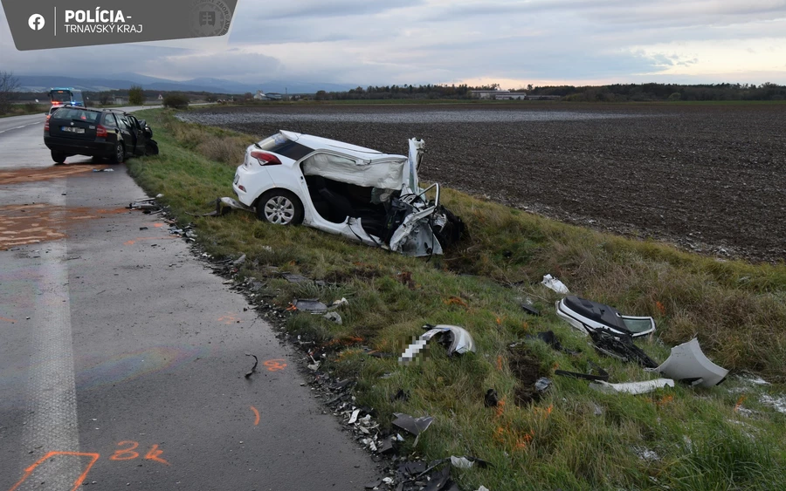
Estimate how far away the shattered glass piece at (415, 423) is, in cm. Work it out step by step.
Edge pixels: (391, 422), (428, 426)
True span ~ 24.6 cm
Apparent span = sqrt((428 - 391)**2 + (426 - 422)**2) = 37 px
Focal length ~ 610 px
Depth = focal length * true span / apparent span = 610 * 24.6 / 37 = 405.6 cm
